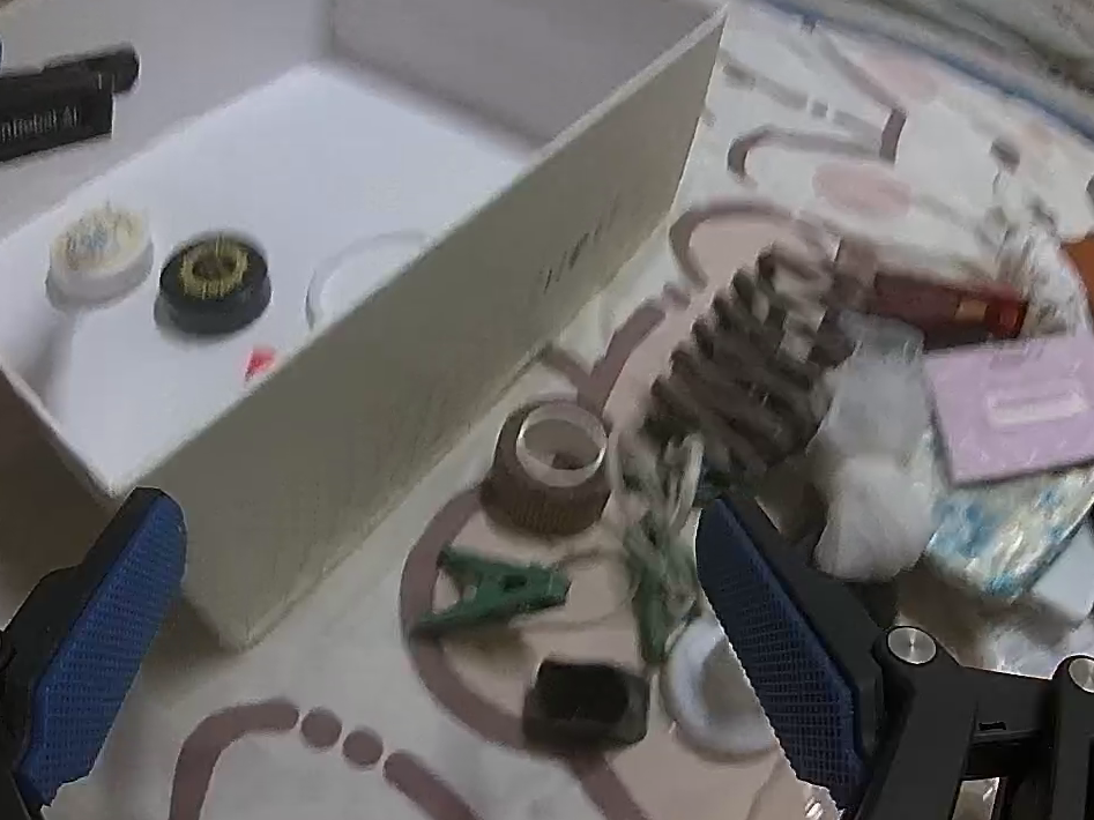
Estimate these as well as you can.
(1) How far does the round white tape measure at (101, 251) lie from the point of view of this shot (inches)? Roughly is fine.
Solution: Close to 12 in.
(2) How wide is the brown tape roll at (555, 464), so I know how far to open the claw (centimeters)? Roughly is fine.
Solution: Something like 4 cm.
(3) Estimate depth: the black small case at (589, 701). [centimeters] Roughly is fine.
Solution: Close to 17 cm.
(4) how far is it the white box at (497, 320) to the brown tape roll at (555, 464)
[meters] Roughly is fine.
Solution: Approximately 0.05 m.
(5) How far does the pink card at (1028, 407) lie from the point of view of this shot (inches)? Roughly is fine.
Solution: That's 8 in.
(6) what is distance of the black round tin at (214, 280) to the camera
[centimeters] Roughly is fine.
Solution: 30 cm from the camera.
